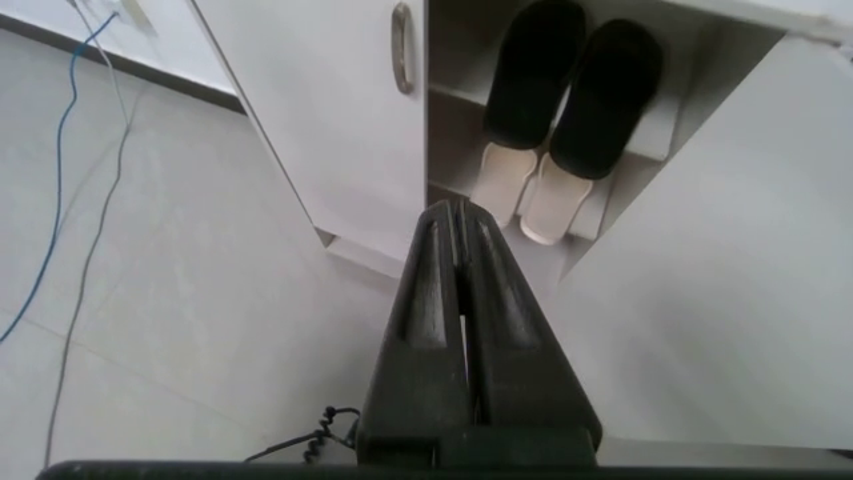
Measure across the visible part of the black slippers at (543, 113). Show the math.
Real size ≈ 17.4 cm
Edge pixels: (491, 91), (623, 148)
Apparent size = √((623 − 491)² + (148 − 91)²) = 144 px
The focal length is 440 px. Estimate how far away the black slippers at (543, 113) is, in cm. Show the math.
Depth = focal length × real size ÷ apparent size = 440 × 17.4 ÷ 144 = 53.2 cm
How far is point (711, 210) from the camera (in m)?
0.420
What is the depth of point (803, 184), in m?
0.328
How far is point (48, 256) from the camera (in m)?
1.204
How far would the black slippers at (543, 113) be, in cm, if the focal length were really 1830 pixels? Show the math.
Depth = focal length × real size ÷ apparent size = 1830 × 17.4 ÷ 144 = 221.1 cm
